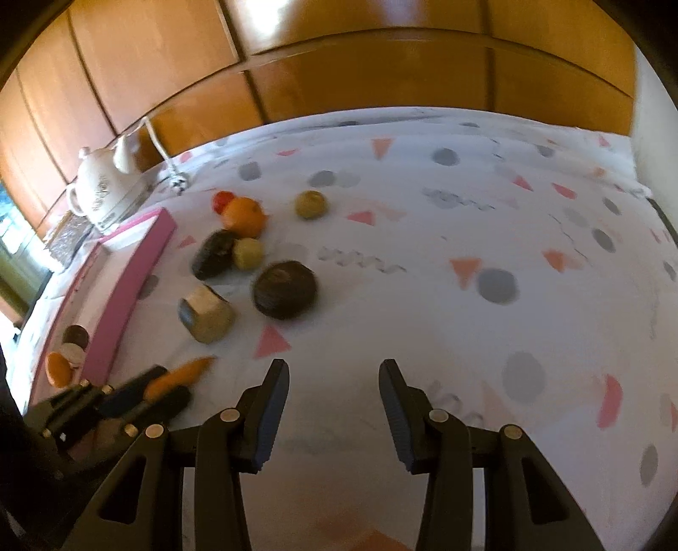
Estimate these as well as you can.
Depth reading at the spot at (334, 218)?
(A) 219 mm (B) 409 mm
A
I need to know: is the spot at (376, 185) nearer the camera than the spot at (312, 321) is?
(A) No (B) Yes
A
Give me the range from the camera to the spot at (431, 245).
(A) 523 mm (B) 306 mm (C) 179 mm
C
